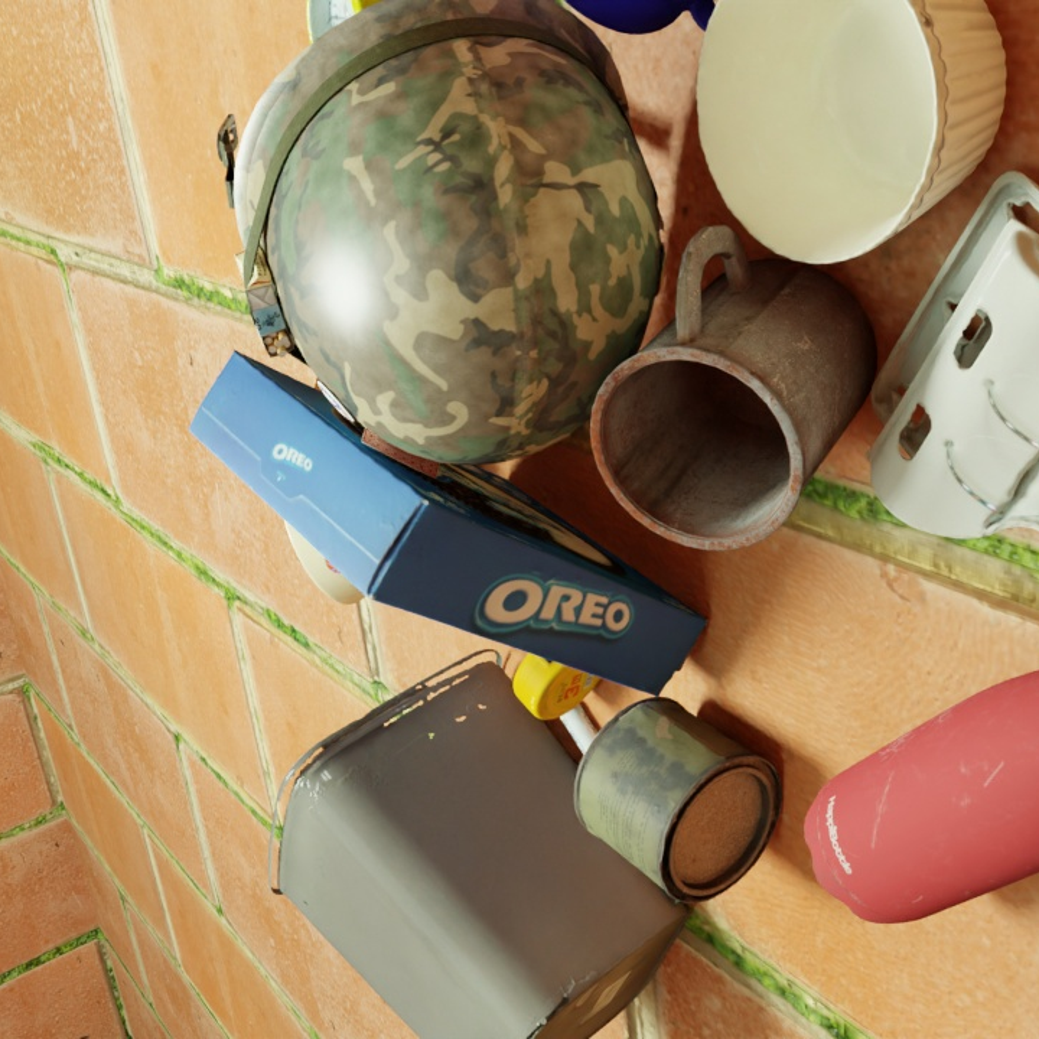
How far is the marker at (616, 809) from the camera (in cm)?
85.3
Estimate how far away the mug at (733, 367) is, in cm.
55.1
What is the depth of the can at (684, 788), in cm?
73.2
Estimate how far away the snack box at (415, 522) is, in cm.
72.3
